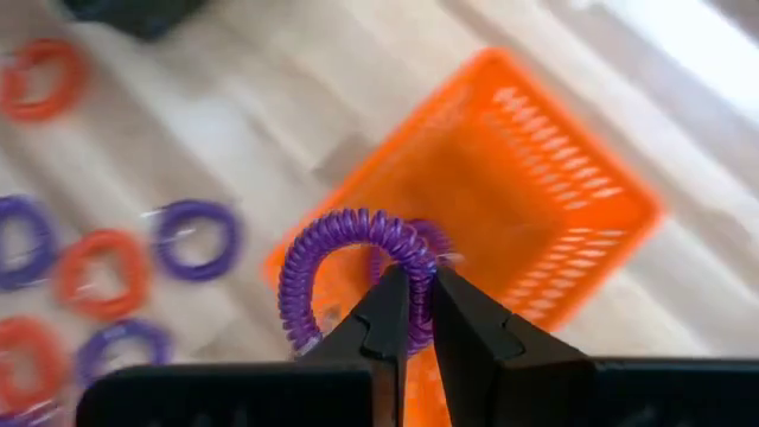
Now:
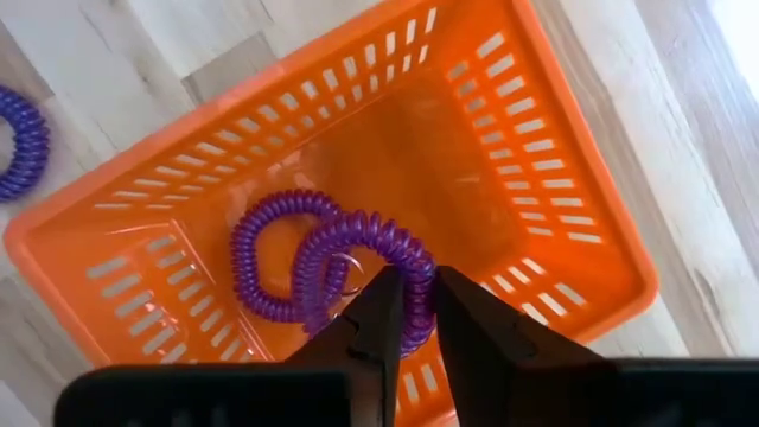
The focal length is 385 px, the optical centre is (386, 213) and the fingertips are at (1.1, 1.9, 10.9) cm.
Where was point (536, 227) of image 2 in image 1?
[571, 202]
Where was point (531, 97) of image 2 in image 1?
[539, 115]
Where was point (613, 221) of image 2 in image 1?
[626, 179]
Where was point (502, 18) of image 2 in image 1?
[503, 78]
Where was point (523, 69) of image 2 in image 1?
[531, 103]
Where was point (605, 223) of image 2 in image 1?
[621, 181]
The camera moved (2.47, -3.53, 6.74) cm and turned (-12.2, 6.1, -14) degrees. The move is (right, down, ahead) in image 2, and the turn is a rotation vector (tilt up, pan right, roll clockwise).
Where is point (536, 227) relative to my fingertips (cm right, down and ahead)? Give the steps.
Match in image 1: (571, 202)
Lens distortion: small
Corrected for the turn = (571, 202) rotated by (12.2, -6.1, 14) degrees = (533, 161)
Shift in y = 161 − 227 = -66 px
Pixels from centre = 161 − 213 = -52 px
Depth = (focal length × move down − pixels from centre × move ahead) ÷ shift = (385 × (-3.53) − (-52) × 6.74) ÷ (-66) = (-1359.05 − (-350.48)) ÷ (-66) = -1008.57 ÷ (-66) = 15.3 cm
Right of the camera = (x − centre x) × depth ÷ focal length = (536 − 386) × 15.3 ÷ 385 = 6.0 cm
Down from the camera = (y − centre y) × depth ÷ focal length = (227 − 213) × 15.3 ÷ 385 = 0.6 cm
From the fingertips = (right, down, depth) − fingertips = (6.0, 0.6, 15.3) − (1.1, 1.9, 10.9) = (4.9, -1.3, 4.4) cm
Between the fingers? no
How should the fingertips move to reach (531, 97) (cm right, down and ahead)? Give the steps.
Match in image 1: (539, 115)
Lens distortion: small
Corrected for the turn = (539, 115) rotated by (12.2, -6.1, 14) degrees = (532, 66)
Shift in y = 66 − 97 = -31 px
Pixels from centre = 66 − 213 = -147 px
Depth = (focal length × move down − pixels from centre × move ahead) ÷ shift = (385 × (-3.53) − (-147) × 6.74) ÷ (-31) = (-1359.05 − (-990.78)) ÷ (-31) = -368.27 ÷ (-31) = 11.9 cm
Right of the camera = (x − centre x) × depth ÷ focal length = (531 − 386) × 11.9 ÷ 385 = 4.5 cm
Down from the camera = (y − centre y) × depth ÷ focal length = (97 − 213) × 11.9 ÷ 385 = -3.6 cm
From the fingertips = (right, down, depth) − fingertips = (4.5, -3.6, 11.9) − (1.1, 1.9, 10.9) = (3.4, -5.5, 1.0) cm
Between the fingers? no
